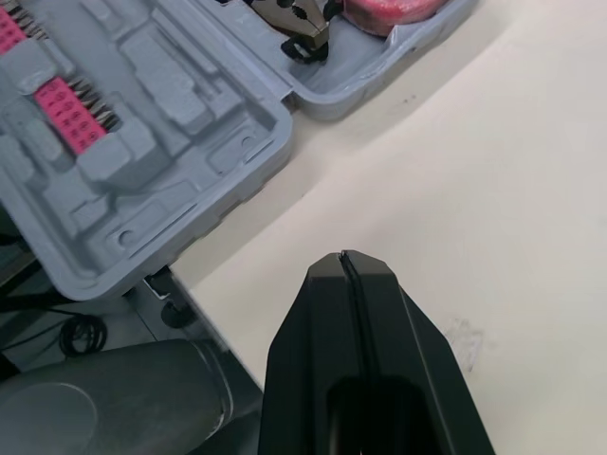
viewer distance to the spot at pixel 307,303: 7.0 centimeters
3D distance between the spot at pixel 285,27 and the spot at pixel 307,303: 15.7 centimeters
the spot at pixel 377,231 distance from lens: 16.6 centimeters
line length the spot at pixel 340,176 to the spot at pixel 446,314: 7.6 centimeters
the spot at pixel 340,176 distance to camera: 17.4 centimeters
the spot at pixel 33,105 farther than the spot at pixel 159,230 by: 3.4 centimeters
